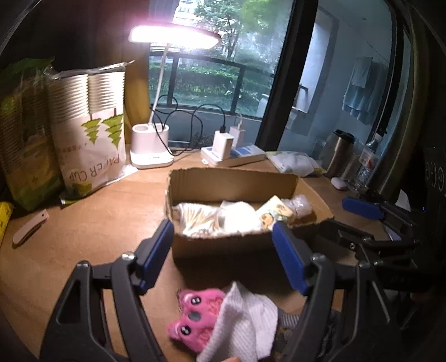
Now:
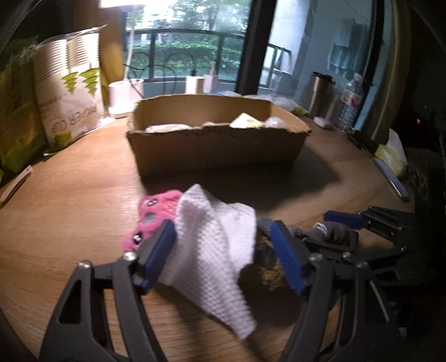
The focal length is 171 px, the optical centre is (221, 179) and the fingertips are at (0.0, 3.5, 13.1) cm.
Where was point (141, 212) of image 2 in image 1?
[183, 304]
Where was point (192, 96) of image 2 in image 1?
[223, 170]
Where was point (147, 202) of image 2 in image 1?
[190, 298]
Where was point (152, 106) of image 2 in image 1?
[184, 177]
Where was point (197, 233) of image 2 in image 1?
[233, 327]
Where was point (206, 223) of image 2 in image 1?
[241, 321]
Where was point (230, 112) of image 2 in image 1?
[257, 186]
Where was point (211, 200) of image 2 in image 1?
[244, 296]
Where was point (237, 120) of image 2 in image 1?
[267, 204]
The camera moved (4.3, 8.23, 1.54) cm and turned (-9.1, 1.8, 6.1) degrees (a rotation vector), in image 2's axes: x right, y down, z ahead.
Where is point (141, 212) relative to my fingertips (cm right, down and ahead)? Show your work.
In image 1: (183, 304)
Lens distortion: too large to triangulate
Estimated depth ≈ 14.5 cm
Right of the camera ≈ -7.4 cm
Down from the camera ≈ 3.0 cm
Offset = (right, down, depth) - fingertips = (-7.4, 3.0, 14.5) - (0.0, 3.5, 13.1) = (-7.4, -0.5, 1.4) cm
Between the fingers? no
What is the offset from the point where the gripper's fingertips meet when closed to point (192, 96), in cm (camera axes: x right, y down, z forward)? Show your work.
In image 1: (223, 170)
Lens distortion: too large to triangulate
Estimated depth ≈ 26.8 cm
Right of the camera ≈ -4.9 cm
Down from the camera ≈ -14.4 cm
Offset = (right, down, depth) - fingertips = (-4.9, -14.4, 26.8) - (0.0, 3.5, 13.1) = (-4.9, -17.9, 13.7) cm
Between the fingers? no
